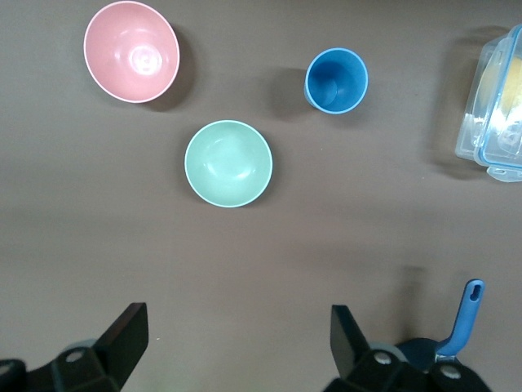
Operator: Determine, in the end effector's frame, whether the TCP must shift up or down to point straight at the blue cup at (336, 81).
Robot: To aim directly at the blue cup at (336, 81), the end effector must shift, in its own frame, up.
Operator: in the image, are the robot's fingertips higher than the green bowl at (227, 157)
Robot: No.
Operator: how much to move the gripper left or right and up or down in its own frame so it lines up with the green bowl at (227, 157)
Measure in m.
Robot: It's 0.046 m to the left and 0.084 m up.
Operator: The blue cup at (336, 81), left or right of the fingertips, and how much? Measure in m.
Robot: It's 0.133 m to the right.
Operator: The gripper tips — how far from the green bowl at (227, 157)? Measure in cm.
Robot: Estimated at 39.5 cm.
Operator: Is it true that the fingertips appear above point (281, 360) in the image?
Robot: Yes.
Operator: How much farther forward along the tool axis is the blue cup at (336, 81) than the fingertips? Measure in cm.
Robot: 37.0 cm along the approach axis.
